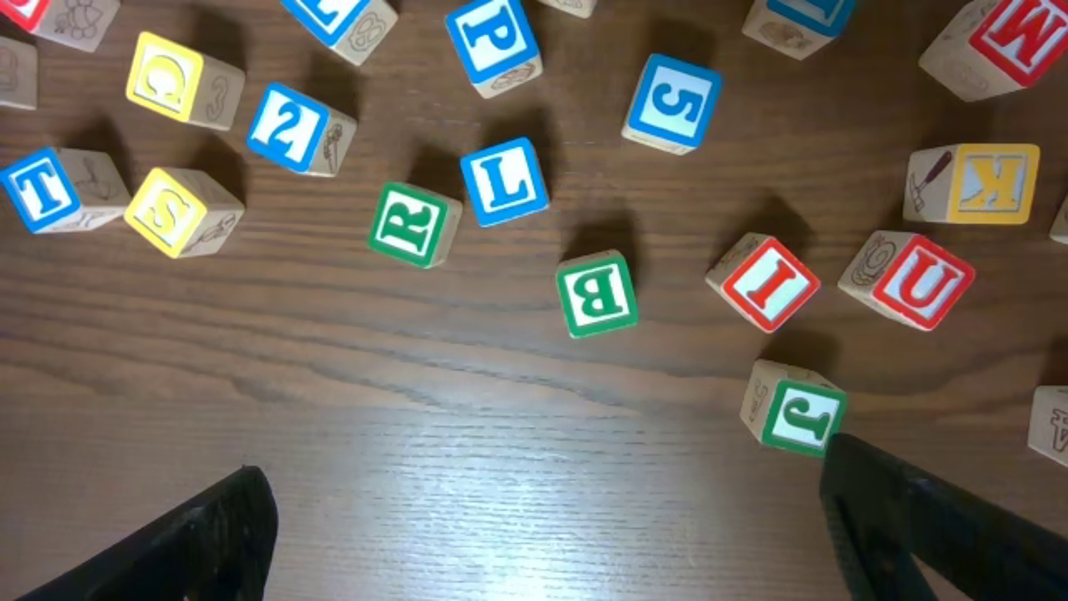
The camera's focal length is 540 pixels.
gripper opening for the green block at (x=594, y=286): 30 millimetres.
